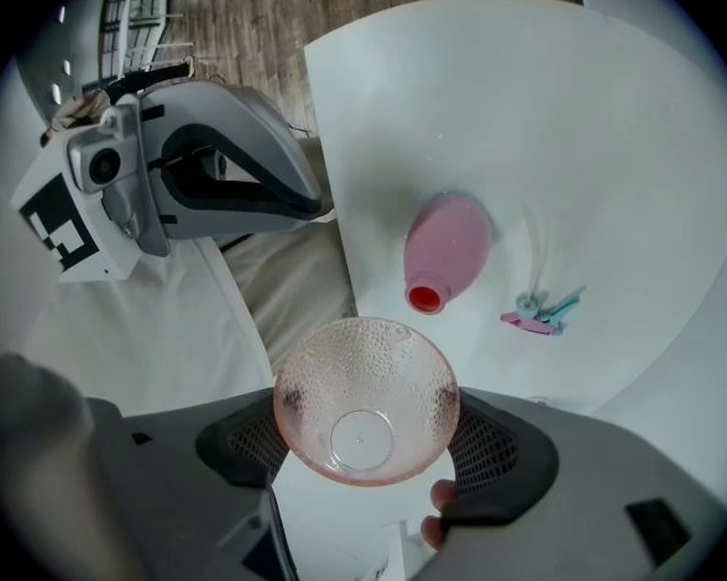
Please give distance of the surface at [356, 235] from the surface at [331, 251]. 2.3 inches
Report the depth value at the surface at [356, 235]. 12.3 inches
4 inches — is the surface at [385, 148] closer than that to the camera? No
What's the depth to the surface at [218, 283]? 7.1 inches
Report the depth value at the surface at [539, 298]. 7.7 inches
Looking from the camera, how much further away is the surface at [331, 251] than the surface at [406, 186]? 4.5 inches
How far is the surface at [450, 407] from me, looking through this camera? 2.5 inches
